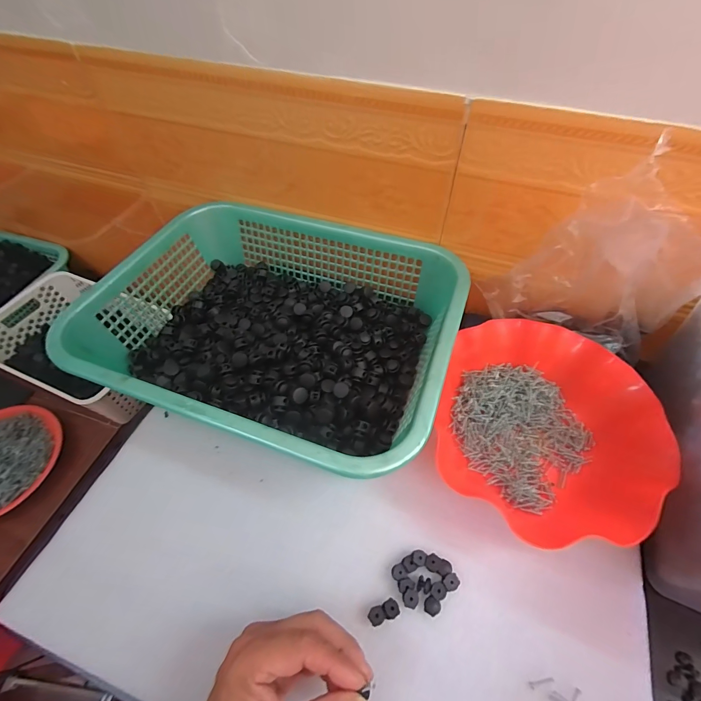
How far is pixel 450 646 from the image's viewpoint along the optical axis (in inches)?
11.14

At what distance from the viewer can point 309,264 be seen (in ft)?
1.670

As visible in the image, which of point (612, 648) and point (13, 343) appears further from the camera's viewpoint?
point (13, 343)

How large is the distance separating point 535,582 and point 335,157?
1.548 feet

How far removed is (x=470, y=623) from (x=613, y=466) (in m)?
0.197

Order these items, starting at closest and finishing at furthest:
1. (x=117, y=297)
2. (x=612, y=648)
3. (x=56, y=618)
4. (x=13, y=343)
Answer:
(x=612, y=648) < (x=56, y=618) < (x=117, y=297) < (x=13, y=343)

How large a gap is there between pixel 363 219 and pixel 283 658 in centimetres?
43.3

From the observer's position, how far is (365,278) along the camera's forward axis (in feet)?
1.599

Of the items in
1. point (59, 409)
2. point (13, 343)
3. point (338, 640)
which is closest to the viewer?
point (338, 640)

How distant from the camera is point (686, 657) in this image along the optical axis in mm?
278

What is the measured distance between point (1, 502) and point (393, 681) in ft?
2.049

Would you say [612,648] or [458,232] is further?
[458,232]

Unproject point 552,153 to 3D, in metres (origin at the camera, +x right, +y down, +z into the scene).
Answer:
(0.184, -0.178, 0.320)

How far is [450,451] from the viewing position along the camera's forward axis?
0.361 meters

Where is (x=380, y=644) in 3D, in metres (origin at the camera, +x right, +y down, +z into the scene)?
(0.025, 0.241, 0.284)

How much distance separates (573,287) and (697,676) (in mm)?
338

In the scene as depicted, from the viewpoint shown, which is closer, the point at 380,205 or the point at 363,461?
the point at 363,461

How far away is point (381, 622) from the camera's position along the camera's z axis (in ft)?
0.946

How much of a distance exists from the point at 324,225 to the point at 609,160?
1.003 feet

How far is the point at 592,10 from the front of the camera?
31.76 inches

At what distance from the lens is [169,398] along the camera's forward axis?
308 mm

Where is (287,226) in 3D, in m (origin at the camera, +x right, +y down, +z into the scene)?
(-0.085, -0.168, 0.485)

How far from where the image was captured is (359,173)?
0.407 metres
